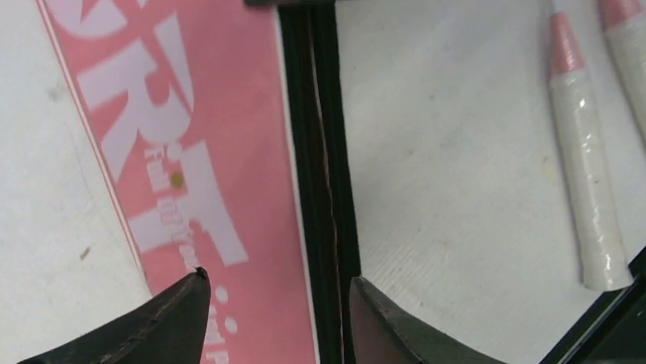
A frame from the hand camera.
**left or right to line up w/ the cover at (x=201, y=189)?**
left

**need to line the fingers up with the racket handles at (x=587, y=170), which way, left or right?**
right

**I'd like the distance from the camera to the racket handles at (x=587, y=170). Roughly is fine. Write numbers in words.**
thirty-two centimetres

